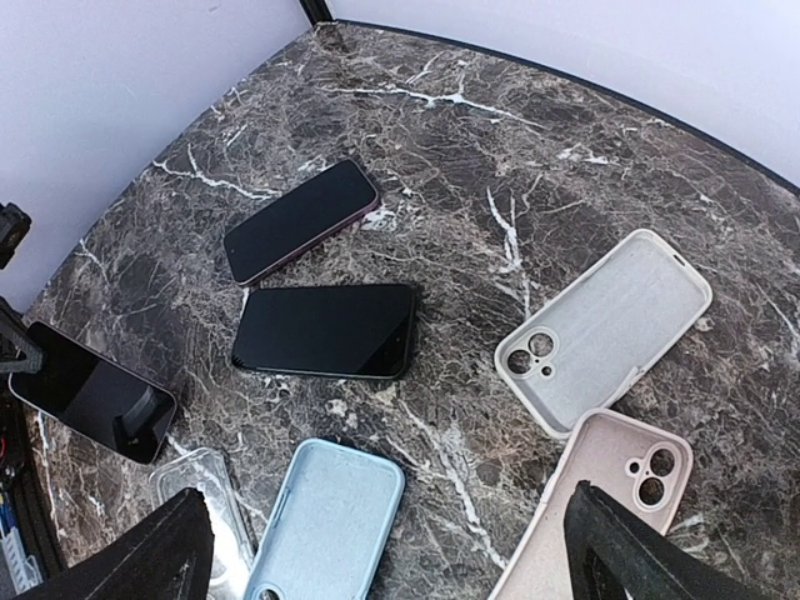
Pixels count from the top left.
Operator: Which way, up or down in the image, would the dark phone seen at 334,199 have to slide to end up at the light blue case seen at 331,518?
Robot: down
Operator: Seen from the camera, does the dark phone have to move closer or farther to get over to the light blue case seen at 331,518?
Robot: closer
